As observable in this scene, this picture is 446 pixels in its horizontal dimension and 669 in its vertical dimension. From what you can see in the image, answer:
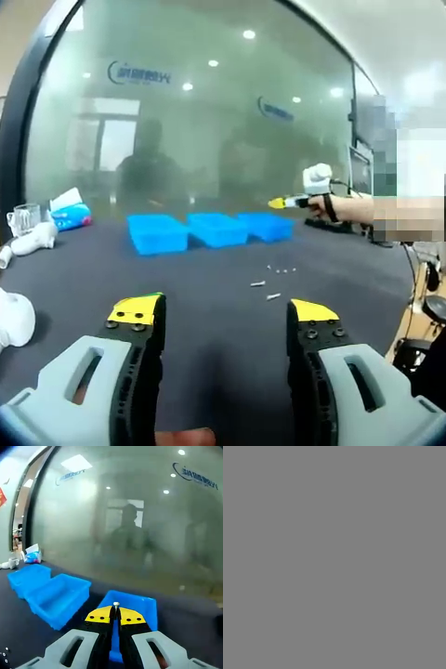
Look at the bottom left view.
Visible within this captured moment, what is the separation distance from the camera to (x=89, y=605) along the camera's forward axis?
0.801 feet

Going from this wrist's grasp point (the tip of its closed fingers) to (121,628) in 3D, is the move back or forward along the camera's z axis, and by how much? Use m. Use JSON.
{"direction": "back", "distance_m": 0.064}

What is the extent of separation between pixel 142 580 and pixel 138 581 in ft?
0.053

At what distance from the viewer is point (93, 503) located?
367mm

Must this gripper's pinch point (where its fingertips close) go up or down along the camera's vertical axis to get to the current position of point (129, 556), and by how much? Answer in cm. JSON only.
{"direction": "up", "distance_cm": 6.4}

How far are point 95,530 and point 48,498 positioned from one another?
0.447 metres

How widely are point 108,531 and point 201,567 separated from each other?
397mm

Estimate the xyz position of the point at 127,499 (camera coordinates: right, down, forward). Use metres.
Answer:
(0.057, -0.217, 0.317)

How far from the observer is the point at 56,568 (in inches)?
18.17

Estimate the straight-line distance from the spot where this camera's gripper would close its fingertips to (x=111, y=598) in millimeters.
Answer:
109

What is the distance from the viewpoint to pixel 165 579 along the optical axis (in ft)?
1.079

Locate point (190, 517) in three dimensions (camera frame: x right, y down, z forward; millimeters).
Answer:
(281, -147, 247)

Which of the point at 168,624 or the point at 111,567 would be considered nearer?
the point at 168,624

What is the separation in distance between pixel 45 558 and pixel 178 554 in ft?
2.423

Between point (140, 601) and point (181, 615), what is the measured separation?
15.0 cm

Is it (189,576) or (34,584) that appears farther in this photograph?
(189,576)

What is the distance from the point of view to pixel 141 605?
0.208 m

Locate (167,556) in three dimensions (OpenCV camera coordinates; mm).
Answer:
(197, -4, 311)

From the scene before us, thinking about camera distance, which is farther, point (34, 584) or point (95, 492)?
point (95, 492)

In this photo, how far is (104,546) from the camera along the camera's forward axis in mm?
388

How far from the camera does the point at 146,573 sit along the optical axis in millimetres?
351

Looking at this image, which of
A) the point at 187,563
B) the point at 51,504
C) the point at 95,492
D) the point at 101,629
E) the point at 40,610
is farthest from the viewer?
the point at 51,504

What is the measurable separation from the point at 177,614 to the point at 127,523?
34.9 cm

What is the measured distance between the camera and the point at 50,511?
0.465 m

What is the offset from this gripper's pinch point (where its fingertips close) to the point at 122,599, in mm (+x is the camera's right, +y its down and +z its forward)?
(10, 43, 101)

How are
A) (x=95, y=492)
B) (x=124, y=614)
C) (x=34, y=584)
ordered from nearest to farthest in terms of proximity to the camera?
(x=124, y=614)
(x=34, y=584)
(x=95, y=492)

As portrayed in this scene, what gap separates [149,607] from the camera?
0.196m
